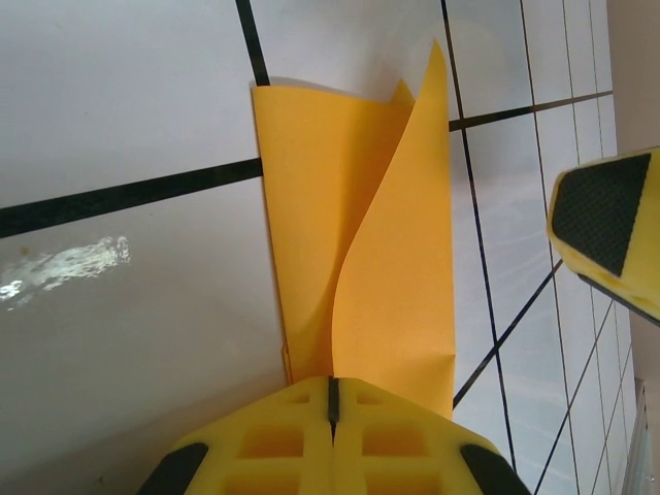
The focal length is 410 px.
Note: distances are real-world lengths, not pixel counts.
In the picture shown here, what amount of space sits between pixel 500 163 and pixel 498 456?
16.1cm

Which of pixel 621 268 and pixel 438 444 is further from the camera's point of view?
pixel 621 268

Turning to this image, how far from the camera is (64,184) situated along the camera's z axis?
0.06 meters

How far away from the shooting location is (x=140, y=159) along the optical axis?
0.232 feet

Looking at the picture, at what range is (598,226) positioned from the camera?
0.09 m

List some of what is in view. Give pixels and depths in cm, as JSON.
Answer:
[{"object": "white grid table", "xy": [124, 93], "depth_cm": 6.9}]

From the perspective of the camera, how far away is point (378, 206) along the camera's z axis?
116 millimetres

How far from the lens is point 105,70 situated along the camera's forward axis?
6.7cm

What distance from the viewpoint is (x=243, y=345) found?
0.280 feet

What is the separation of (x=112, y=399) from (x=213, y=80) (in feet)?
0.20

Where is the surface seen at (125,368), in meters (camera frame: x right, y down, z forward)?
(-0.034, 0.020, 0.068)

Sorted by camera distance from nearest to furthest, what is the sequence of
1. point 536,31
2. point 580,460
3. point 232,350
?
point 232,350, point 536,31, point 580,460

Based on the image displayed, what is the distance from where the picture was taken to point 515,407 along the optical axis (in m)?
0.20

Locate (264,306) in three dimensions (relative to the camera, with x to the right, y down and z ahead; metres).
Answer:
(-0.014, 0.012, 0.090)

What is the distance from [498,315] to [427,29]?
0.12 metres

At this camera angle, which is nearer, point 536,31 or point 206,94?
point 206,94

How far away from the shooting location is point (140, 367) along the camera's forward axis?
0.229 ft

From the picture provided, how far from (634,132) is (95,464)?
0.61m
